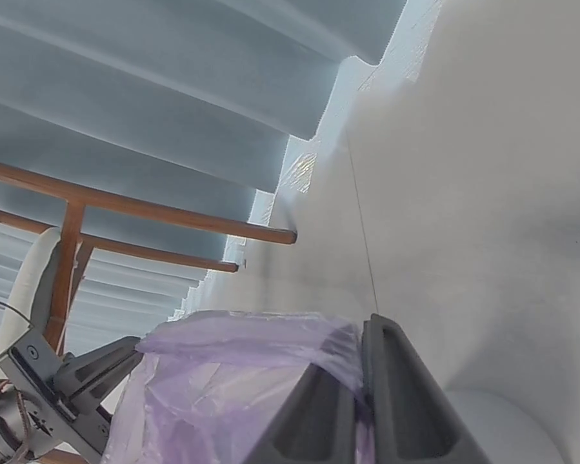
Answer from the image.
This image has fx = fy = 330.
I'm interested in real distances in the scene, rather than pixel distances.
Prompt: distance from point (x=170, y=226) to point (x=510, y=110)?
Response: 83.5 cm.

Prompt: From the camera, how far is point (x=510, y=110)?
Response: 26.2 cm.

Prompt: does point (x=391, y=246) sit further than 50 cm away from the lens
Response: No.

Prompt: I want to know how far point (x=170, y=226) is from the camera.
Response: 90.0 cm.

Prompt: Relative to the camera, is point (x=543, y=121) farther off than point (x=419, y=150)?
Response: No.

Prompt: how far is it point (x=142, y=139) to point (x=184, y=246)
Response: 39.8 cm.

Prompt: How far is point (x=543, y=121) located from point (x=419, y=150)?
Response: 16.2 cm.

